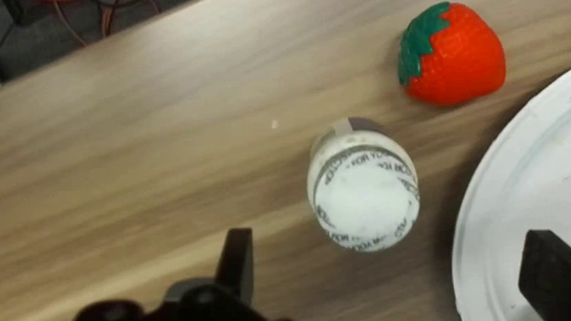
closer to viewer the point at (x=509, y=48) vs the white pill bottle at (x=367, y=198) = The white pill bottle at (x=367, y=198)
the point at (x=475, y=272) depth from viewpoint = 10 in
the point at (x=523, y=313) depth = 11 in
straight-line distance the white pill bottle at (x=367, y=198) to the point at (x=485, y=36) = 4 in
the point at (x=485, y=36) camera depth = 9 in
the point at (x=513, y=55) depth from viewpoint = 10 in
measured distance the point at (x=475, y=272) to the point at (x=31, y=7) = 55 in
